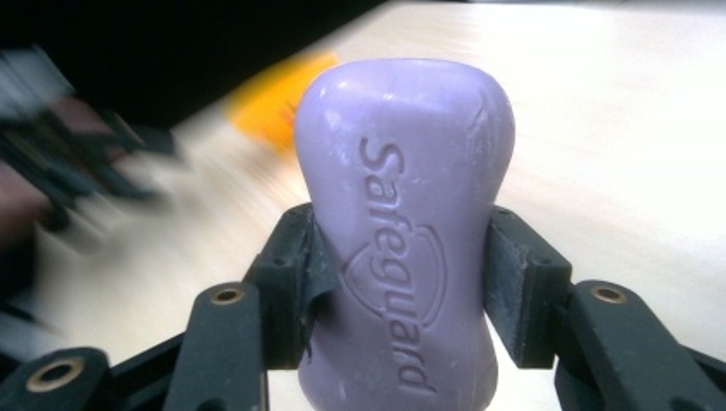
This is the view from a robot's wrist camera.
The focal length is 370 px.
Question: How far from the camera would you say point (x=331, y=393) is?
A. 76.2 cm B. 36.6 cm C. 8.4 cm D. 17.6 cm
Answer: C

Question: How far is point (x=355, y=233) from me, looking through this camera?
A. 7.7 cm B. 14.1 cm C. 2.3 cm D. 4.2 cm
Answer: A

Question: How far is point (x=713, y=271) located from point (x=654, y=247)? In cm, please.
Answer: 2.5 cm

Question: Depth estimate for point (x=713, y=271), please.
A. 28.3 cm B. 7.7 cm C. 18.4 cm D. 11.9 cm
Answer: C

Question: Can you measure point (x=158, y=295) to point (x=509, y=84)?
A. 109.2 cm B. 35.4 cm C. 62.1 cm
Answer: B

